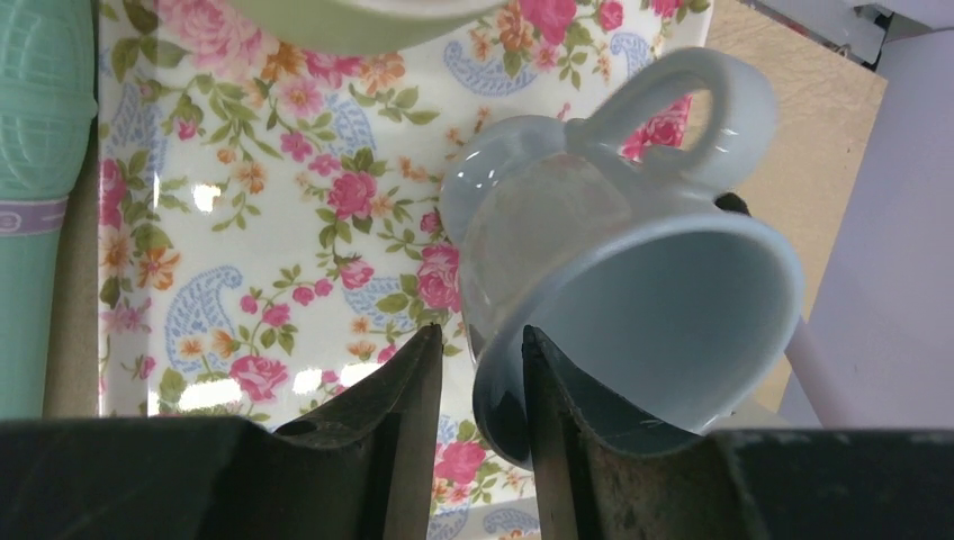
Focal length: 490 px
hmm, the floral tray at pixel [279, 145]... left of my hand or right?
left
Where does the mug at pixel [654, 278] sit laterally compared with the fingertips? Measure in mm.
right by 59 millimeters
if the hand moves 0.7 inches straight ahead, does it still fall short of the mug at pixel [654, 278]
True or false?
true
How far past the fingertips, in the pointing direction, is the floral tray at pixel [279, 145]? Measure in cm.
around 6.1 centimeters
